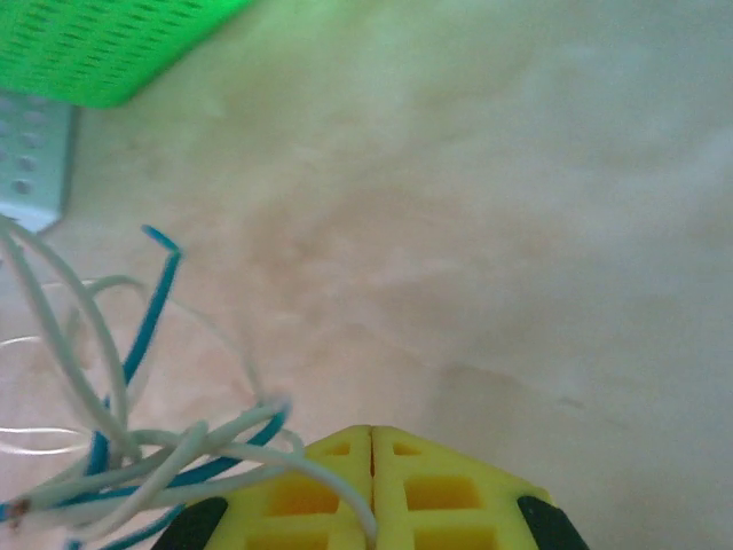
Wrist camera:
How far does the spot at pixel (519,463) lie from the point of view of this shot? Measure in centimeters. Digits only.
=> 8.9
Distance of the spot at pixel (581,502) from the lens? Measure in centimeters. Digits only.
=> 8.1
Work out how far the spot at pixel (115,251) is from the spot at pixel (581,502). Measure in centimeters. Digits only.
=> 22.0
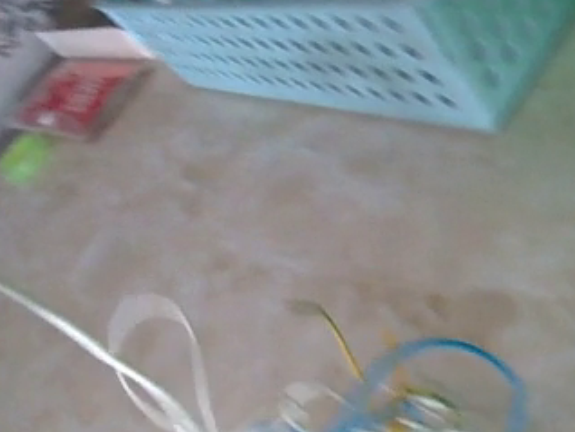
How far does the spot at pixel (310,147) lie from the point of view of this shot? Measure in centimeters. Digits only.
=> 38.3
Distance of the spot at pixel (329,127) from the lens? Measure in centimeters. Digits only.
=> 38.3
Work out how far the spot at pixel (329,127) is from the spot at pixel (310,147). Measure in centimeters. Digits only.
=> 1.5
